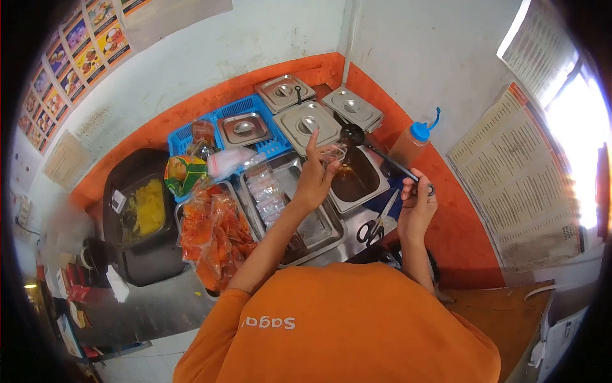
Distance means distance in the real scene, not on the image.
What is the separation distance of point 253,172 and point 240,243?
0.213 meters

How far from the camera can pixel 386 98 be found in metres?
0.571

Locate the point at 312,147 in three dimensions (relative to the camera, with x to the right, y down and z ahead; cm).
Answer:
(0.4, -8.0, 35.0)

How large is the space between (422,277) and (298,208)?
0.879ft

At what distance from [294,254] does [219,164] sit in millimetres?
334

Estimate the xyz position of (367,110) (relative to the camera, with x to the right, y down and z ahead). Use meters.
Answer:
(0.184, -0.260, 0.575)

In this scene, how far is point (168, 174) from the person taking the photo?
0.434 m

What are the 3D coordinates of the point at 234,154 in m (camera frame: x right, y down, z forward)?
(-0.226, -0.112, 0.544)

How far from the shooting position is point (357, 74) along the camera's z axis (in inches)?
24.89

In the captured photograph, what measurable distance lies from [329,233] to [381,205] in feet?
0.573

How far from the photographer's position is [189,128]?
23.52 inches

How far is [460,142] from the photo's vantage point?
1.275ft

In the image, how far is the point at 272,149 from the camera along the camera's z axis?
0.629 metres

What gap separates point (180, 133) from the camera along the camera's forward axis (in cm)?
58.9

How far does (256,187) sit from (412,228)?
413mm

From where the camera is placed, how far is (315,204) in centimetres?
35.4

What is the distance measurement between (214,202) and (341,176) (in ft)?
1.271

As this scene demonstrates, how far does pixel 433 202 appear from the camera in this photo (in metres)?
0.293
